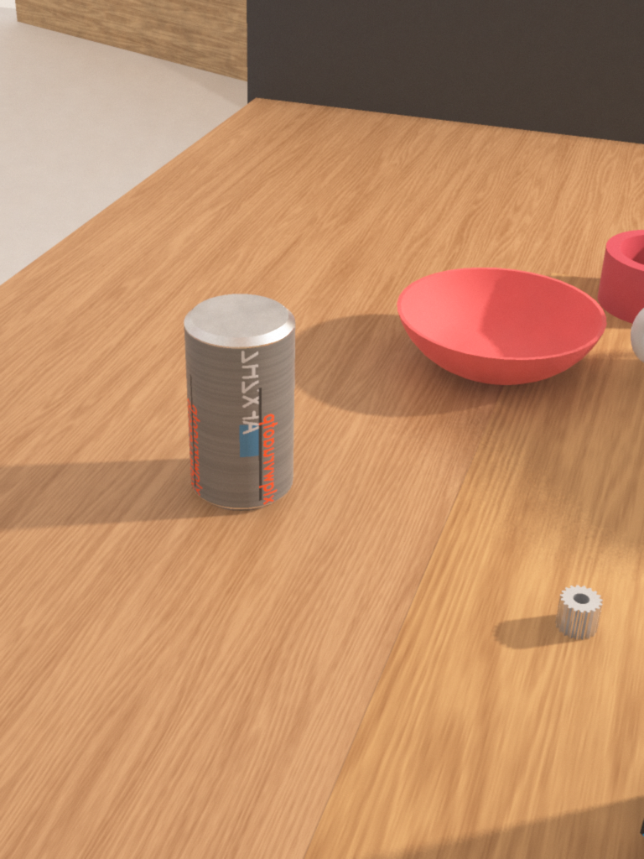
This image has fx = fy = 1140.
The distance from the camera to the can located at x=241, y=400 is 0.67 meters.
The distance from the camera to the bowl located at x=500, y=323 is 0.93 meters.
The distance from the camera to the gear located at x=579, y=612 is 0.61 meters.
